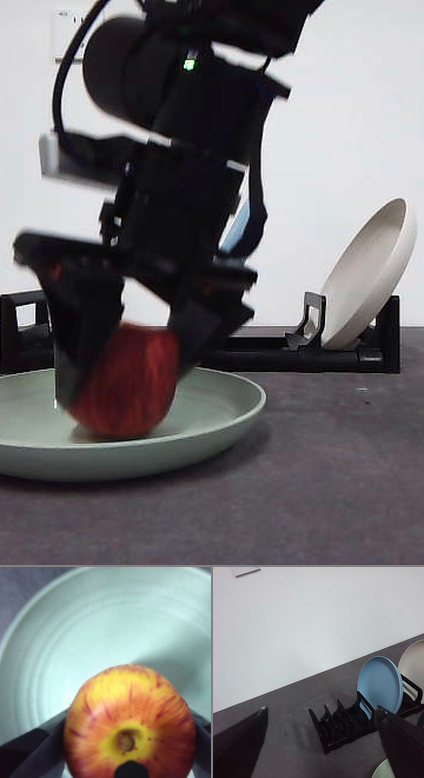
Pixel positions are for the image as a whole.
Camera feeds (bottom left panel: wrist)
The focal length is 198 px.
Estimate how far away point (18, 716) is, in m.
0.145
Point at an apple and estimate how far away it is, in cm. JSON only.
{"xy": [129, 717], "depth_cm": 8.3}
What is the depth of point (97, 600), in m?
0.144
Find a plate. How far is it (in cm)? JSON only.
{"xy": [116, 624], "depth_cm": 15.1}
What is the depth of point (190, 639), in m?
0.148
